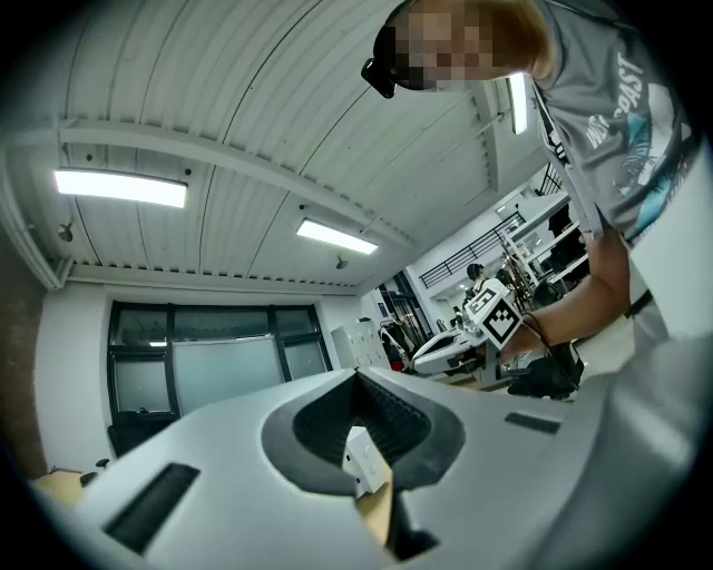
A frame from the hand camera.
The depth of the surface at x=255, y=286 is 2.6 meters.
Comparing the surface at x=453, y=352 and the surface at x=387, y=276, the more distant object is the surface at x=387, y=276.
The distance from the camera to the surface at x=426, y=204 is 2.4 meters.
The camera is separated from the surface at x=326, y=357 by 3.2 meters.
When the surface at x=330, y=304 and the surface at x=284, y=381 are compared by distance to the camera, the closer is the surface at x=284, y=381.
